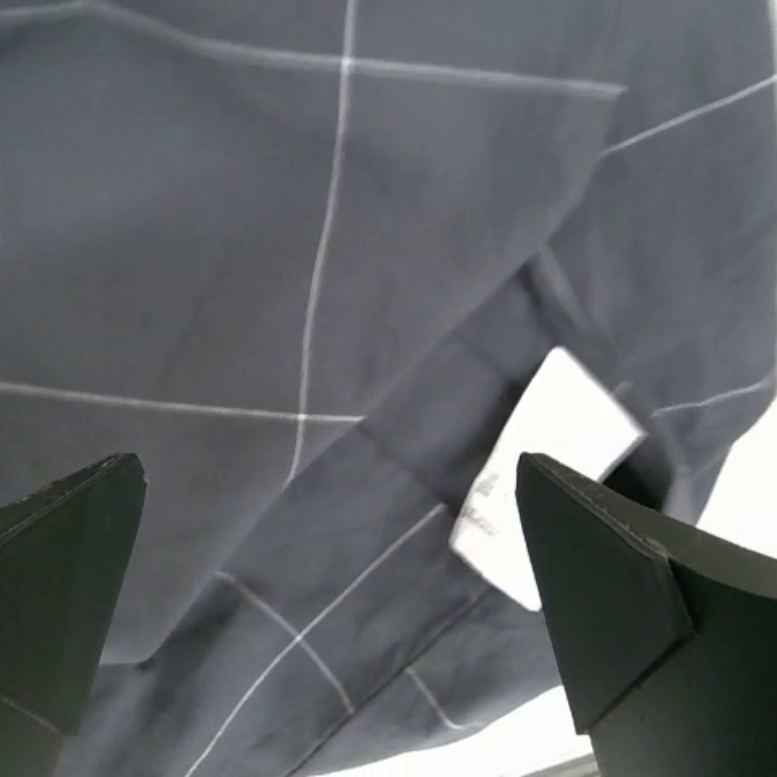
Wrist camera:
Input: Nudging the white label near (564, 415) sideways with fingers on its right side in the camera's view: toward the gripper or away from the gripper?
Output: toward the gripper
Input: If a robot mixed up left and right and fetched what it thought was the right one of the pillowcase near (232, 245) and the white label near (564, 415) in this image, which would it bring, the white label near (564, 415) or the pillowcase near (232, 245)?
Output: the pillowcase
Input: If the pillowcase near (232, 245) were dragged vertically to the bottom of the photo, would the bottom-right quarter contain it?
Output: no
